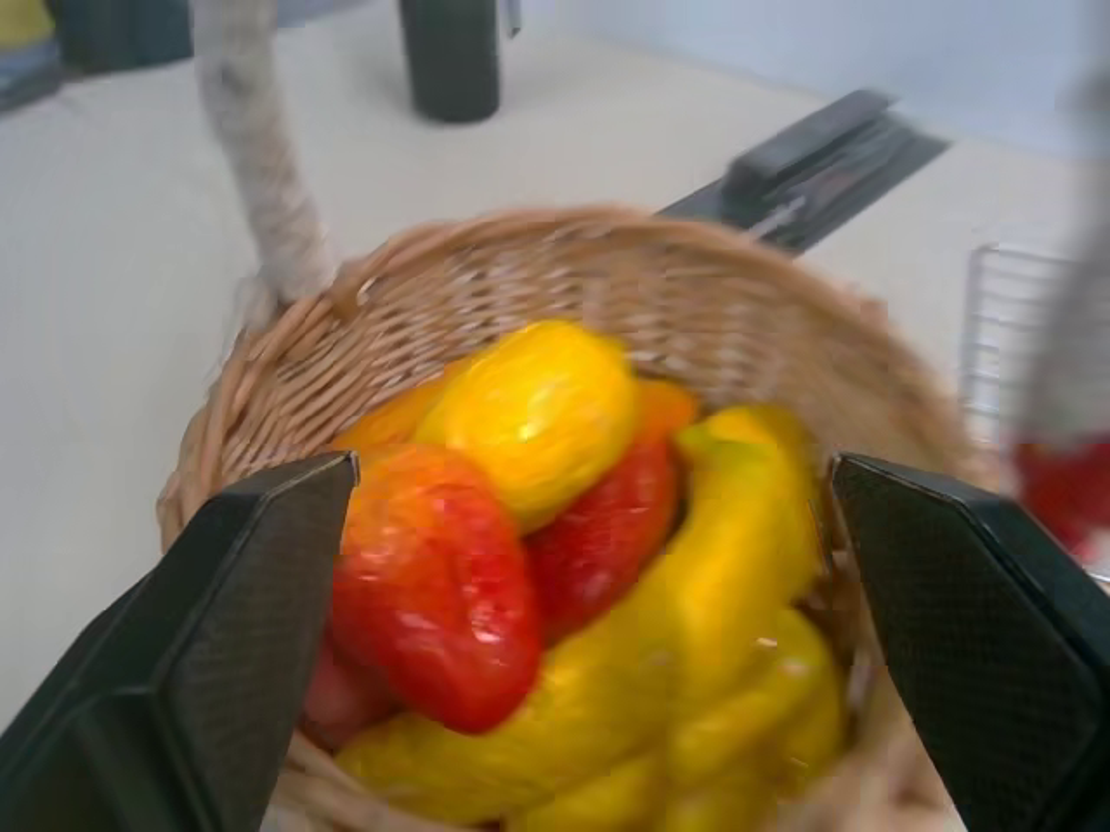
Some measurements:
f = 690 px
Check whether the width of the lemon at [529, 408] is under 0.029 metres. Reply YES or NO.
NO
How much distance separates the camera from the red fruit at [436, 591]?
0.150 metres
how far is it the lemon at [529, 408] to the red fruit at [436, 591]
0.058 metres
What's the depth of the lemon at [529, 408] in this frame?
0.186 metres
